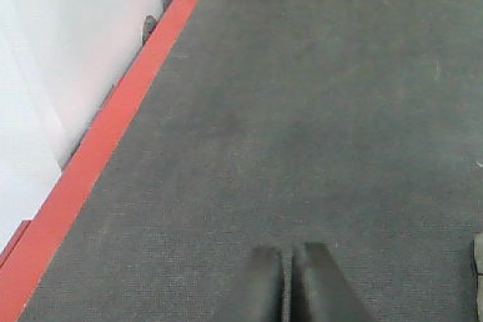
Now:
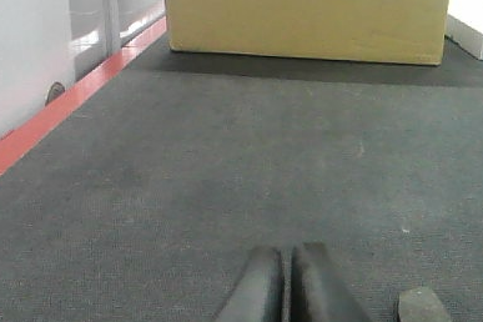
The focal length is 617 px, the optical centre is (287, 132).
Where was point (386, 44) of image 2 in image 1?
out of view
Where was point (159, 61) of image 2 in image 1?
out of view
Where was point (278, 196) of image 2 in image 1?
[364, 134]
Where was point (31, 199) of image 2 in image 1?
[155, 154]
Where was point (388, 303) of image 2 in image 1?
[466, 244]
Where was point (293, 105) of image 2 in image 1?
[369, 20]
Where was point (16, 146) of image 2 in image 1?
[130, 96]
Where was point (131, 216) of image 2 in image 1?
[240, 166]
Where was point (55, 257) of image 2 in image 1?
[187, 212]
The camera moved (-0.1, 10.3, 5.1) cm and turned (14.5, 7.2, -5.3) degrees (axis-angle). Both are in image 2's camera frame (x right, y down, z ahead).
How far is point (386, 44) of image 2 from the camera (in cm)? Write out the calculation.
In image 1: out of view, so can't triangulate
Estimated depth ≈ 98.2 cm
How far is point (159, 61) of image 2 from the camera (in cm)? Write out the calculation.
In image 1: out of view, so can't triangulate
Estimated depth ≈ 97.4 cm
